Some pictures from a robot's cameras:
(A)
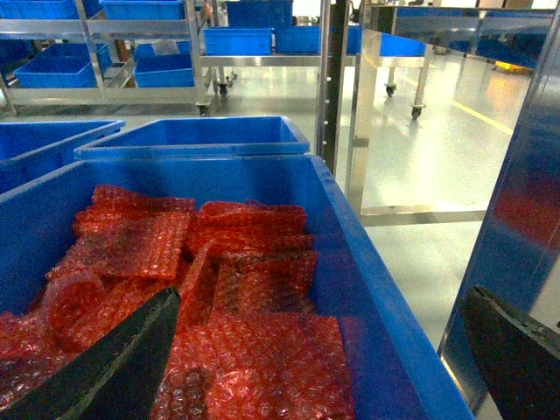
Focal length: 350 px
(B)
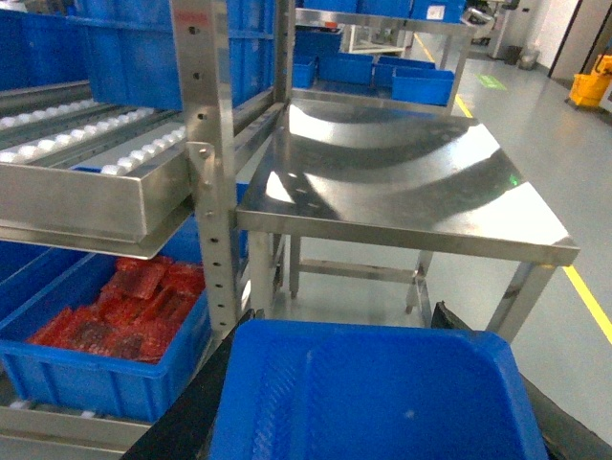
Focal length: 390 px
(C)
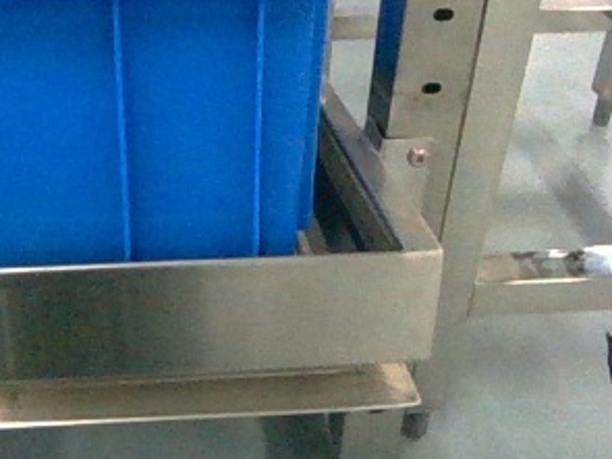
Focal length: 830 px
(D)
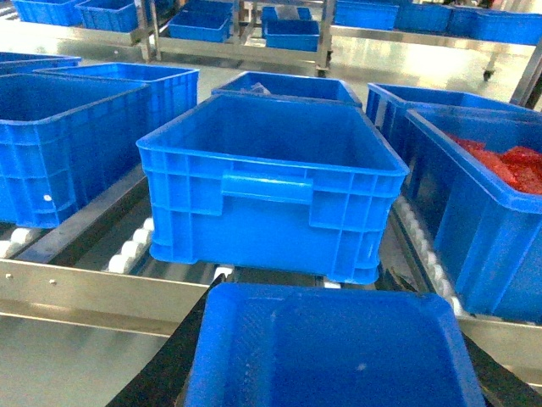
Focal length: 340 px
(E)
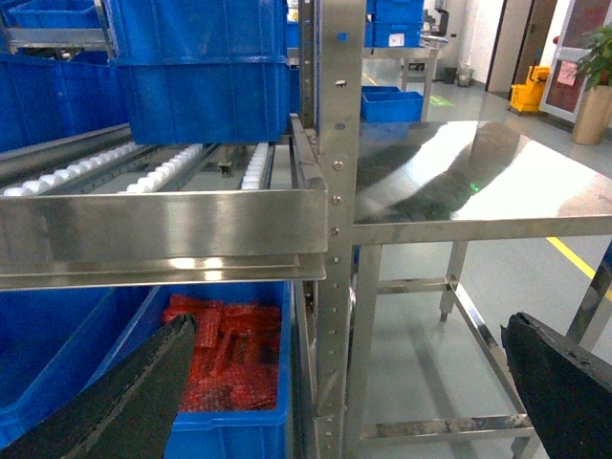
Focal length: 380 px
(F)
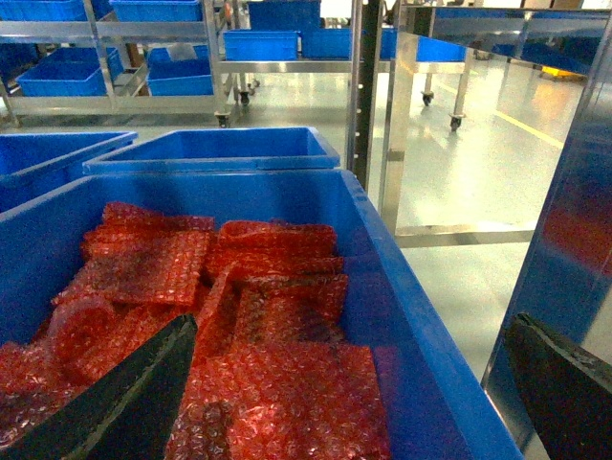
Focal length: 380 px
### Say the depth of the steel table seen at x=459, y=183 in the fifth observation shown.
Roughly 745 mm

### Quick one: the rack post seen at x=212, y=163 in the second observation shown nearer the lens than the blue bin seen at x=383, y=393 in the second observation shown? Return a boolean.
False

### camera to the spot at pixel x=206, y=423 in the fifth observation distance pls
Roughly 589 mm

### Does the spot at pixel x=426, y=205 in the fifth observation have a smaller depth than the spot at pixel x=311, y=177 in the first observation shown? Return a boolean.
False

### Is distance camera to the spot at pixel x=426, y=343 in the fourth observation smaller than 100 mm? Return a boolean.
True

